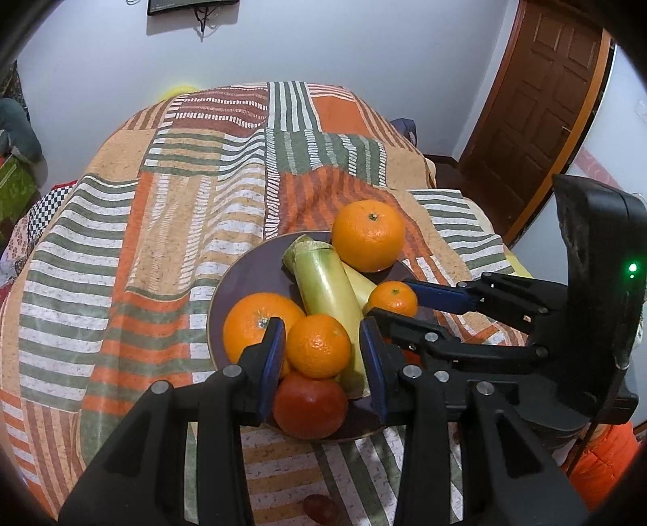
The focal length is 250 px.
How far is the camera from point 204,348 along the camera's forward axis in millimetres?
168

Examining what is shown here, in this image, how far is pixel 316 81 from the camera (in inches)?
41.63

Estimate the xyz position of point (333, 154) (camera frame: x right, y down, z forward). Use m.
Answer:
(0.014, -0.167, 0.366)

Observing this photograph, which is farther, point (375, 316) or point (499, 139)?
point (499, 139)

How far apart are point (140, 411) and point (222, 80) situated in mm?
1281

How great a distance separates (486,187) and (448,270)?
6.454 ft

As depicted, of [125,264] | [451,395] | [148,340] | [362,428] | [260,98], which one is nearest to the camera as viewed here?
[451,395]

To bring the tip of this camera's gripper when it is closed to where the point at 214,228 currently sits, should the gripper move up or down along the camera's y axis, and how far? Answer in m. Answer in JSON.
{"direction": "up", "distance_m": 0.068}

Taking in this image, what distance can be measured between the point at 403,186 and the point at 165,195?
15.63 inches

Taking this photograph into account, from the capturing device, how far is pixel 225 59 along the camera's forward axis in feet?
2.580

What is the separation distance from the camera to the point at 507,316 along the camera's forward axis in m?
0.125

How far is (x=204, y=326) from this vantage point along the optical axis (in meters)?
0.178

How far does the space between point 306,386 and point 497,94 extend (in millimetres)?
2280

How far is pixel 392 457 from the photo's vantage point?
13.7cm

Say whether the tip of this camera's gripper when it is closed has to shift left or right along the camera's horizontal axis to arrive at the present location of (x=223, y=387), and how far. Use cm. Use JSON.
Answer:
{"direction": "left", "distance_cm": 3.3}

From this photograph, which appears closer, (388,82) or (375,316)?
(375,316)

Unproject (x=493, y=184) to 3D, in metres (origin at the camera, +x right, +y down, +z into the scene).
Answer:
(1.371, -0.622, 1.606)

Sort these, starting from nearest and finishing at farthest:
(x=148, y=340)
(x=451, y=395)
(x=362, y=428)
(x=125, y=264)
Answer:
1. (x=451, y=395)
2. (x=362, y=428)
3. (x=148, y=340)
4. (x=125, y=264)

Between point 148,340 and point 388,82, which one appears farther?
point 388,82

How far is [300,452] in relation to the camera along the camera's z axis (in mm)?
133

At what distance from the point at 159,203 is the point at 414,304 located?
30.9 cm

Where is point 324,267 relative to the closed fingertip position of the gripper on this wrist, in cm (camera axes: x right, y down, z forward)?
(0.0, -3.1, 3.8)

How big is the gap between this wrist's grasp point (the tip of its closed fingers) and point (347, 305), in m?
0.038

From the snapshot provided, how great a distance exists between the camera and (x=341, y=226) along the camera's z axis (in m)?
0.210

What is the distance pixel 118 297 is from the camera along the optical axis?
182 mm

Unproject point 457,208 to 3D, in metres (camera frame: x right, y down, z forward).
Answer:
(0.216, -0.086, 0.359)

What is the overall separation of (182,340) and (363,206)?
0.188 m
